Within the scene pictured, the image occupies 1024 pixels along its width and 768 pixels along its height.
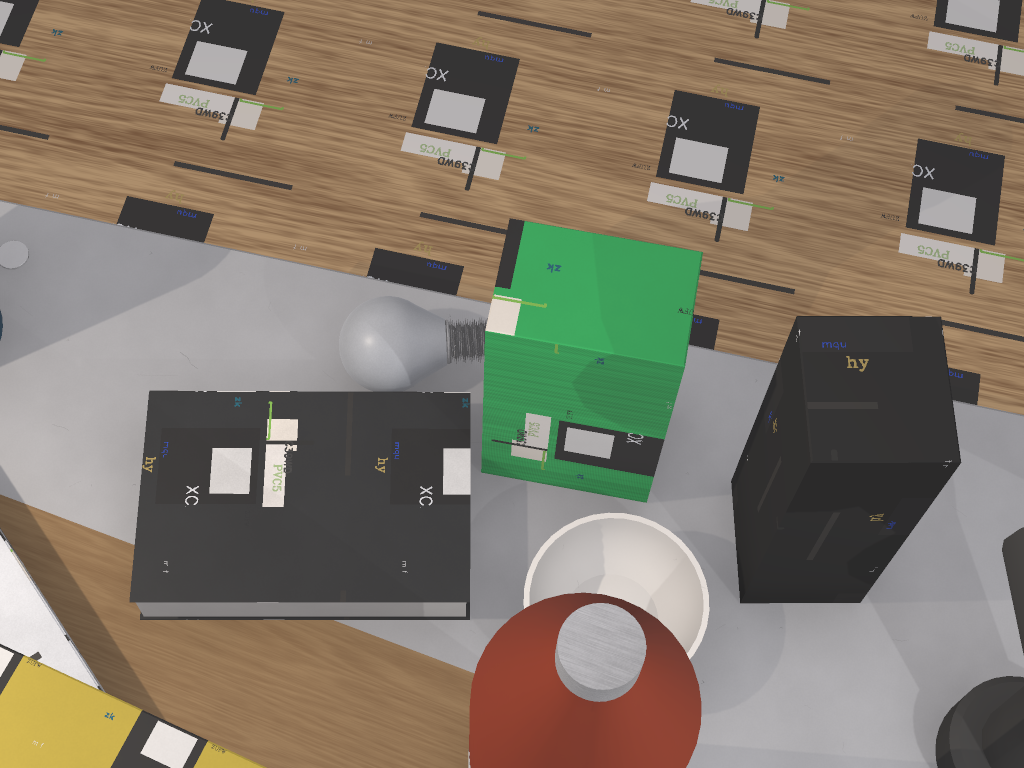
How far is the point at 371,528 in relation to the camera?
866 millimetres

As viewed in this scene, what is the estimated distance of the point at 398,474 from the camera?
0.879 meters

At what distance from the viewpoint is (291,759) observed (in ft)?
2.771

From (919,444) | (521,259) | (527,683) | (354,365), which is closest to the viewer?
(527,683)

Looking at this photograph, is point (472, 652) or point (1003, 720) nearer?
point (1003, 720)

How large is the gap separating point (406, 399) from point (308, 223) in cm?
87.7

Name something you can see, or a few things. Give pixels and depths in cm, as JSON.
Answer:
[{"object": "box", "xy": [842, 457], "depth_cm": 70.7}, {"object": "bottle", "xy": [583, 690], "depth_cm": 55.4}]

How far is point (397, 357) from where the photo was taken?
89.1cm

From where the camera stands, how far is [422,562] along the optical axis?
858mm

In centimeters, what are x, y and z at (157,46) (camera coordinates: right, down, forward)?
(-39.4, -37.5, 183.3)

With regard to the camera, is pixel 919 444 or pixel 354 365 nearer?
pixel 919 444

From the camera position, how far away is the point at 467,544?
0.863m

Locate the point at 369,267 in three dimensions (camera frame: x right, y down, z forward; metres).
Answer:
(-0.149, -0.122, 1.722)

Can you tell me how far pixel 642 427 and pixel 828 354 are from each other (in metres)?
0.124

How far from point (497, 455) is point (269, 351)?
0.153m

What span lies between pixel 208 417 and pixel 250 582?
9.7 cm

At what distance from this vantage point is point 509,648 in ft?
2.012

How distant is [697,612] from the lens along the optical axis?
33.65 inches
